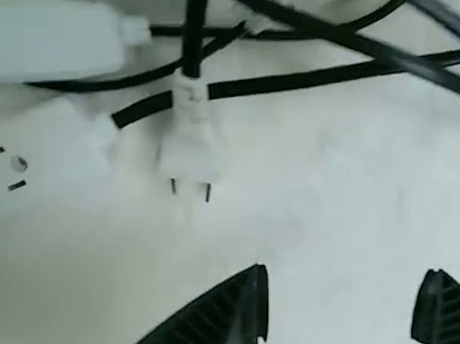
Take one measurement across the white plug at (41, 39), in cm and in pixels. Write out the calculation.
True size ≈ 1.9 cm
Opposite edges: (40, 6), (44, 79)
Apparent size = √((44 - 40)² + (79 - 6)²) = 73 px
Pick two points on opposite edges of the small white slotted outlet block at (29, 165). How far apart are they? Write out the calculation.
True size ≈ 2.9 cm
Opposite edges: (13, 117), (42, 202)
Apparent size = √((42 - 13)² + (202 - 117)²) = 90 px
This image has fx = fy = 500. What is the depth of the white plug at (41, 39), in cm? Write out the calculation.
Distance from the camera = focal length · true size / apparent size = 500 · 1.9 / 73 = 13.0 cm
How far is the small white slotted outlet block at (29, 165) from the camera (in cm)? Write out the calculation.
Distance from the camera = focal length · true size / apparent size = 500 · 2.9 / 90 = 16.1 cm
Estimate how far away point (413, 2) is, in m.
0.137
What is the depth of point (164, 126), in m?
0.176
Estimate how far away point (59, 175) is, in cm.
16.2
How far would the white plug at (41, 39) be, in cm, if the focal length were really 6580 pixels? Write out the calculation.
Distance from the camera = focal length · true size / apparent size = 6580 · 1.9 / 73 = 171.3 cm
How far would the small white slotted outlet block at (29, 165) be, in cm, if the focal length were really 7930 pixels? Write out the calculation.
Distance from the camera = focal length · true size / apparent size = 7930 · 2.9 / 90 = 255.5 cm
